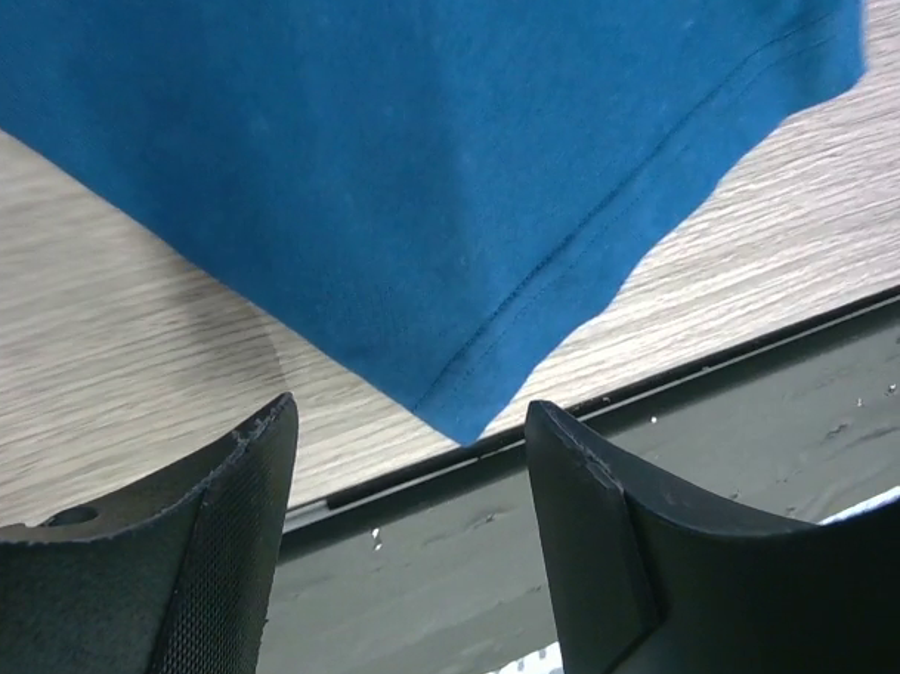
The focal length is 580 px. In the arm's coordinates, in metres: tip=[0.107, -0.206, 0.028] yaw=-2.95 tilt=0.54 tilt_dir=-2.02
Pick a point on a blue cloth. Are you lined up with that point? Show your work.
Blue cloth: at (432, 172)
Spot straight below the gripper: (394, 379)
Error right in the picture: about 0.010 m
Error up in the picture: about 0.056 m
Picture right, in the arm's axes = (cos(yaw), sin(yaw)) = (cos(-2.95), sin(-2.95)) = (-0.982, -0.190)
Picture up, in the arm's axes = (-sin(yaw), cos(yaw)) = (0.190, -0.982)
Move = error right * picture right + error up * picture up = 0.010 * (-0.982, -0.190) + 0.056 * (0.190, -0.982) = (0.001, -0.057) m
Goal = tip + move = (0.107, -0.206) + (0.001, -0.057) = (0.108, -0.263) m
Length of the move = sqrt(0.001^2 + (-0.057)^2) = 0.057 m
Lined up (within 0.02 m)? 0.057 >= 0.02, so no
